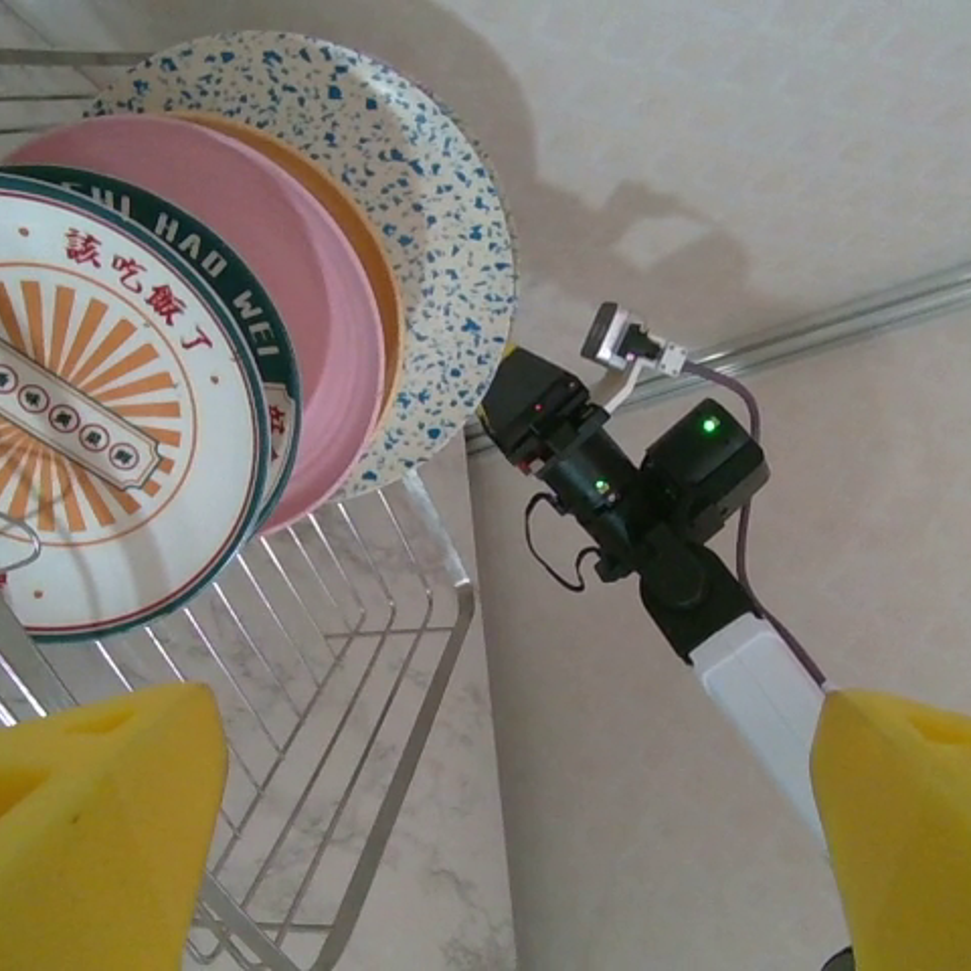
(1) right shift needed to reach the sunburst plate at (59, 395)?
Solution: no
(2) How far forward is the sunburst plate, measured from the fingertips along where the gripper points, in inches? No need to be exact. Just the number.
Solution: 8
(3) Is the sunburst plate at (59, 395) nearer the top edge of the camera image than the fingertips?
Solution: yes
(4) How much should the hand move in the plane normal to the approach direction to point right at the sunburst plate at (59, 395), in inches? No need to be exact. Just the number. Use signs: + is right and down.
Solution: [-7, 2]
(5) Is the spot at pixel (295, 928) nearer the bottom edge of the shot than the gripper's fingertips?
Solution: yes
